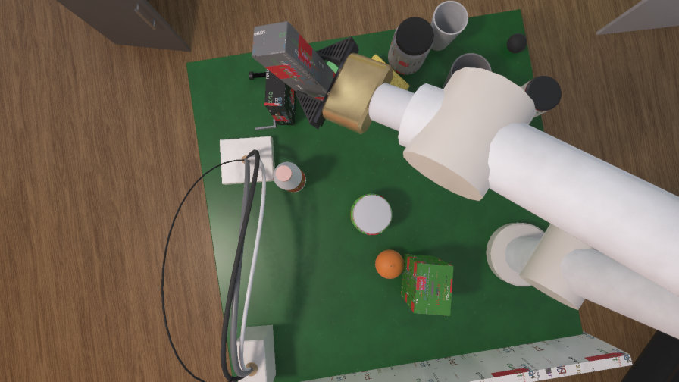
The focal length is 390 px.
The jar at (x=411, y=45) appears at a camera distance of 791 mm.
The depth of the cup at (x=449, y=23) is 877 mm.
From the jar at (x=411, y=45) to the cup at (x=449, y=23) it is 157 mm.
